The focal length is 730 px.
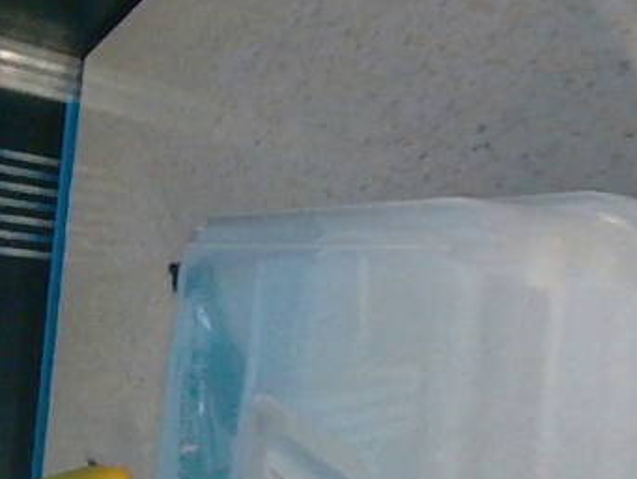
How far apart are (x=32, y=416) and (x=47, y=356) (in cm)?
7.2

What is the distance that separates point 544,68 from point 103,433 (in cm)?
50.0

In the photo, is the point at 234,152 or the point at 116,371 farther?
the point at 116,371

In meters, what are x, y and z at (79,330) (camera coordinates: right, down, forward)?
(-0.225, 0.086, 0.733)

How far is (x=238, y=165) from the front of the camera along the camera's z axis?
0.501m

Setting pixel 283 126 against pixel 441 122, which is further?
pixel 283 126

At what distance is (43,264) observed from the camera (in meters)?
0.871

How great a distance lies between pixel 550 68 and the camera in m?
0.284

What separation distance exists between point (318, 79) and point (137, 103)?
1.006 feet

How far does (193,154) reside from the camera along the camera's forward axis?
566 mm

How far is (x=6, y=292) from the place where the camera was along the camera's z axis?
0.847m

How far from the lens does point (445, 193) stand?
0.325 metres

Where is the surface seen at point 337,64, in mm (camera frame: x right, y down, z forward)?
(11, -99, 416)

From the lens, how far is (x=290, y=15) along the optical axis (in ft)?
1.544

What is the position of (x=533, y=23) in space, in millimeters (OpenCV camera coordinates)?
(89, -90, 295)

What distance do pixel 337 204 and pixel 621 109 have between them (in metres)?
0.176

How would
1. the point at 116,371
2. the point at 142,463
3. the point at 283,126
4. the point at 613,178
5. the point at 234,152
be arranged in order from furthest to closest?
the point at 116,371, the point at 142,463, the point at 234,152, the point at 283,126, the point at 613,178

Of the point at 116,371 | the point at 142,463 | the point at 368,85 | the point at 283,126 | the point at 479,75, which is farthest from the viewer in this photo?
the point at 116,371

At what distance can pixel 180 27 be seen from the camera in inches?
24.70

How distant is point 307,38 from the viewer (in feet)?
1.471

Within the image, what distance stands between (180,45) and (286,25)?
17.6 centimetres

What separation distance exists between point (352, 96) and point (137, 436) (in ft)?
1.077

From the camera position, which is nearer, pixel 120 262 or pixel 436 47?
pixel 436 47
